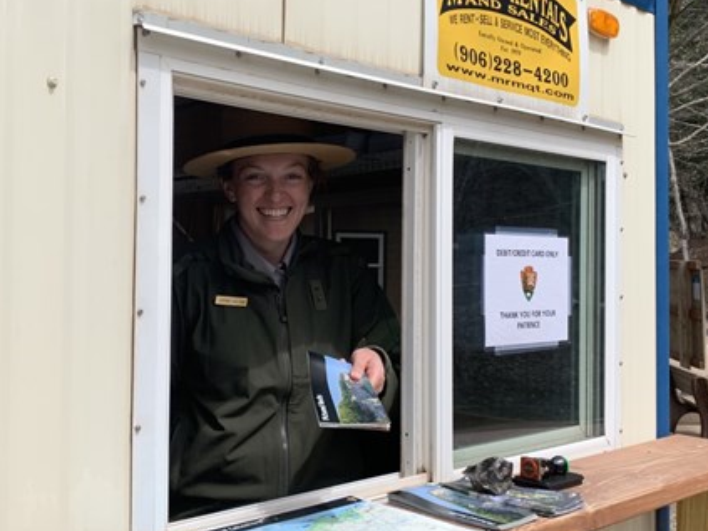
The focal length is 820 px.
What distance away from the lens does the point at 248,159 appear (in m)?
2.62

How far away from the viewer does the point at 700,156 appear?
31955 mm

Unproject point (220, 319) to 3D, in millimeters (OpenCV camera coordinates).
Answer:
(-376, 150, 2291)

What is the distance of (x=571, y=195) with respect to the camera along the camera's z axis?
2.76 metres

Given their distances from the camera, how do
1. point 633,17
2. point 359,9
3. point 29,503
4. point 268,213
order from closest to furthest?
point 29,503 → point 359,9 → point 268,213 → point 633,17

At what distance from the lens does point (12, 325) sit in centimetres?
145

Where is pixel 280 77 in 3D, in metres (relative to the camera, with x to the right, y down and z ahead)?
(-0.17, -0.43, 1.86)

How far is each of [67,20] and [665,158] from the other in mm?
2325

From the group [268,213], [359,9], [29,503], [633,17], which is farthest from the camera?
[633,17]

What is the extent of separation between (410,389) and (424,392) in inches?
1.5

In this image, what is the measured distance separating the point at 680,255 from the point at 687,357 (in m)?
20.9

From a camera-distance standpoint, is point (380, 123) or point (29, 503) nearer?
point (29, 503)

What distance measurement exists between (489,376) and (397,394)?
11.0 inches

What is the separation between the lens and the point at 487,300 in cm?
245

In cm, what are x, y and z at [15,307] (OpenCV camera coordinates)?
(-61, 8, 146)

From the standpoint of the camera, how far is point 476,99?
232 cm

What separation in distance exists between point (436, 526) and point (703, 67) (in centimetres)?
1142

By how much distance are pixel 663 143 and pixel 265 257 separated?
1590 millimetres

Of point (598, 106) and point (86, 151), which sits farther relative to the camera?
point (598, 106)

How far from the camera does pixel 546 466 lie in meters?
2.25

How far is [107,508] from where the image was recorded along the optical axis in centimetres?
158

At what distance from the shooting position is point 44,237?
4.92ft

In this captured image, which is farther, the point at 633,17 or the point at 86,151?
the point at 633,17
